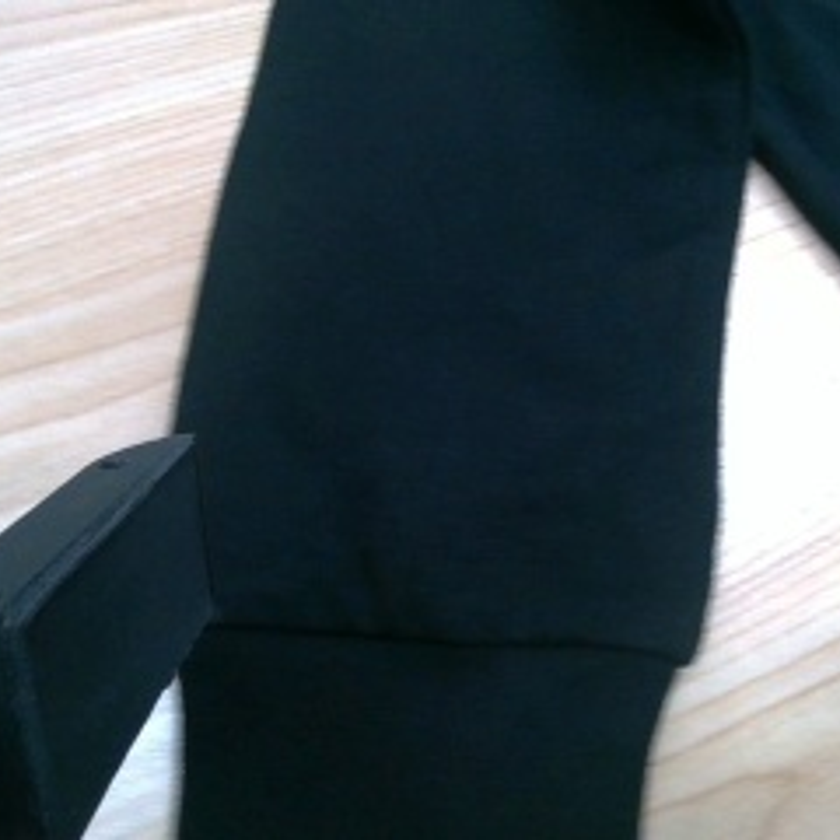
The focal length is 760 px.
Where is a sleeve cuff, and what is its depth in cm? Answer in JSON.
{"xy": [421, 736], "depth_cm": 12.6}
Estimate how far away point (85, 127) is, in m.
0.17
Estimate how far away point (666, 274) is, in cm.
16.7
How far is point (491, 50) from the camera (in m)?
0.19
